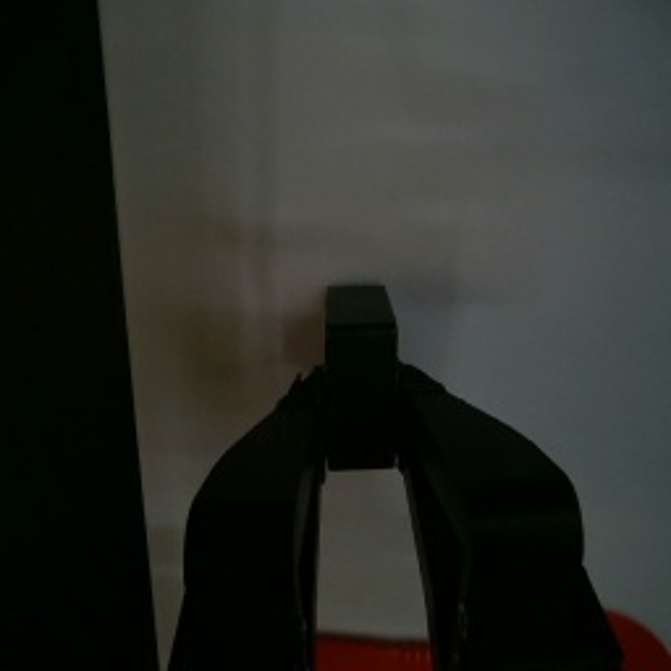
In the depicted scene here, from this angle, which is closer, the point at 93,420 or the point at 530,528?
the point at 530,528

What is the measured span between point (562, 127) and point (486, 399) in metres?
0.082

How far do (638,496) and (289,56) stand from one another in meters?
0.204

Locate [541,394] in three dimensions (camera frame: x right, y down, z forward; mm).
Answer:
(86, 19, 174)

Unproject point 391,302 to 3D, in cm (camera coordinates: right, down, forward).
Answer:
(2.1, -1.0, 16.1)

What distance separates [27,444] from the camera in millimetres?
182

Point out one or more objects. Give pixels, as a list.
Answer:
- dark block [365, 321]

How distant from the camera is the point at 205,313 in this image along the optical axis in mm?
165

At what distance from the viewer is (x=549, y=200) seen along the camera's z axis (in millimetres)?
151

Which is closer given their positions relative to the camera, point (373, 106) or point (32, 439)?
point (373, 106)

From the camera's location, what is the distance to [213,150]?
15.0 cm

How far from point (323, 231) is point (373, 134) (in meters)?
0.032

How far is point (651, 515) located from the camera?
0.609ft

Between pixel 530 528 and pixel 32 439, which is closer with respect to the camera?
pixel 530 528

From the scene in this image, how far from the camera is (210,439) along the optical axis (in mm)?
179

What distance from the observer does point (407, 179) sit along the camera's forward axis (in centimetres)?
15.1

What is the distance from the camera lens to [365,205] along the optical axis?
0.153 m

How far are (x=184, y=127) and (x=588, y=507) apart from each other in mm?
207
